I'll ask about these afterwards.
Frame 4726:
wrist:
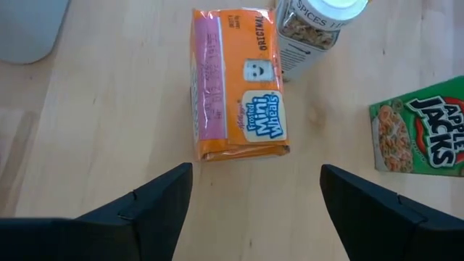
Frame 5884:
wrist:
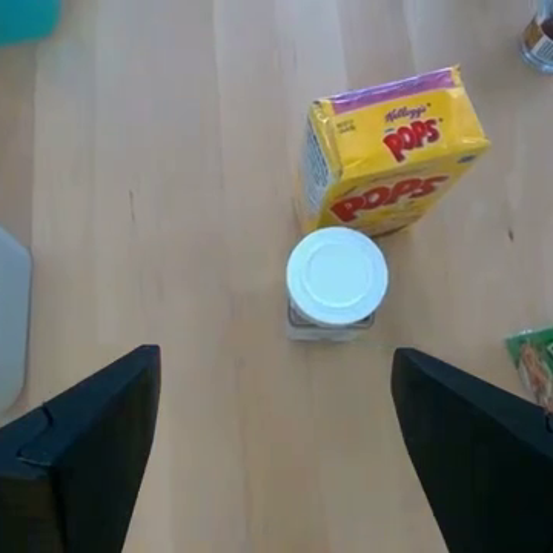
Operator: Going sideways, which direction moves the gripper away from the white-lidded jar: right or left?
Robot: left
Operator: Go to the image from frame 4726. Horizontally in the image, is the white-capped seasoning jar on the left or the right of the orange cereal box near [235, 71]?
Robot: right
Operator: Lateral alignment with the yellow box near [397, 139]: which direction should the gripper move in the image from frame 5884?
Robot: right
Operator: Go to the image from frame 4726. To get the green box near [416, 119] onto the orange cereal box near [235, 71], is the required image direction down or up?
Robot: up
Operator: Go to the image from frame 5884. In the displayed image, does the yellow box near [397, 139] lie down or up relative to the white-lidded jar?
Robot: up
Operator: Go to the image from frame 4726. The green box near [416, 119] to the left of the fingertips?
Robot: no
